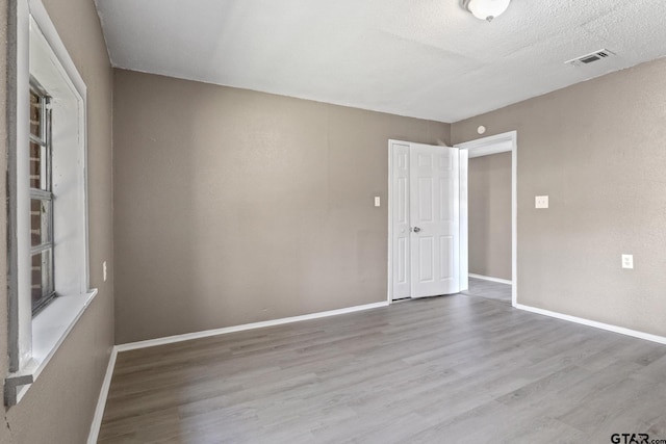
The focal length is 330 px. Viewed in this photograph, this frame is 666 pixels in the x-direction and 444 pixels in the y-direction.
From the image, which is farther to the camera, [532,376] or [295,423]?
[532,376]

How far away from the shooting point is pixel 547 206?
3.65m

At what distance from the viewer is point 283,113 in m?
3.55

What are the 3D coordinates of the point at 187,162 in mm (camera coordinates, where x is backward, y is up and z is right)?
(-3100, 556, -1360)

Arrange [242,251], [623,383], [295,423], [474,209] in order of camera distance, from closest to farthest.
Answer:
1. [295,423]
2. [623,383]
3. [242,251]
4. [474,209]

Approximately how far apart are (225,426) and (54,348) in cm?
111

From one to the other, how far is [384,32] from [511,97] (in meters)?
2.15

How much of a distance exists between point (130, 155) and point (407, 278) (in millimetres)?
3392

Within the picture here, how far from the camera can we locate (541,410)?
1919mm

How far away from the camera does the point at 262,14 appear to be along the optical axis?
7.14 feet

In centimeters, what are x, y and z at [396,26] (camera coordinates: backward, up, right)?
(-232, 137, 45)

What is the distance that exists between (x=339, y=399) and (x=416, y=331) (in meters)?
1.42

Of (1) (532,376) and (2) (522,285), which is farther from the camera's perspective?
(2) (522,285)

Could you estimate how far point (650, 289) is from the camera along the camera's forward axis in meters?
2.93

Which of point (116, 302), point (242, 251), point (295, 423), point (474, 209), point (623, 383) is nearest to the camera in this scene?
point (295, 423)

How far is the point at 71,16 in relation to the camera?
145 cm

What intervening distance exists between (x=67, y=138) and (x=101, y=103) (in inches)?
34.1

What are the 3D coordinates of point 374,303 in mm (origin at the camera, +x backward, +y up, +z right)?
(-4121, -1011, 512)

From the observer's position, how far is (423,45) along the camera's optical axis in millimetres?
2574

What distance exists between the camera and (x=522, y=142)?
3.88 m

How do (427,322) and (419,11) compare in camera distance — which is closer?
(419,11)

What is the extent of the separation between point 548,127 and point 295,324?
11.5 feet

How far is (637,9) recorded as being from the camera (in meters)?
2.16
